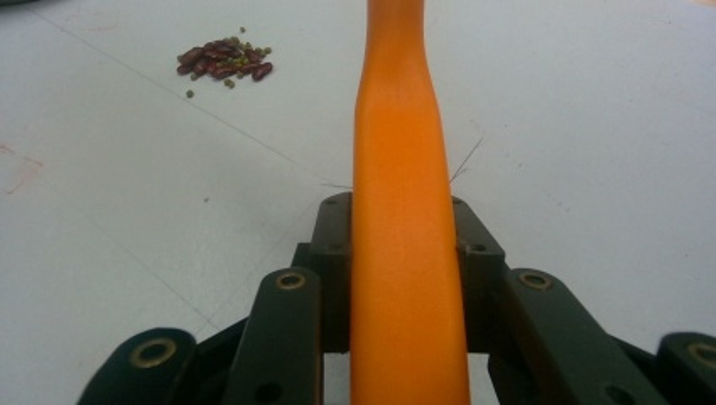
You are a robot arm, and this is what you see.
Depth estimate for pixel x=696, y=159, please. 20.7 centimetres
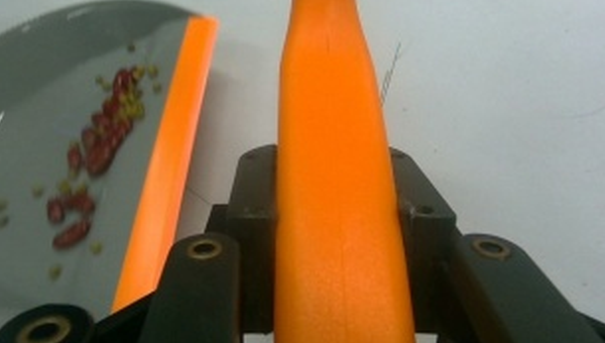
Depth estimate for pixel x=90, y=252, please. 20.9 centimetres
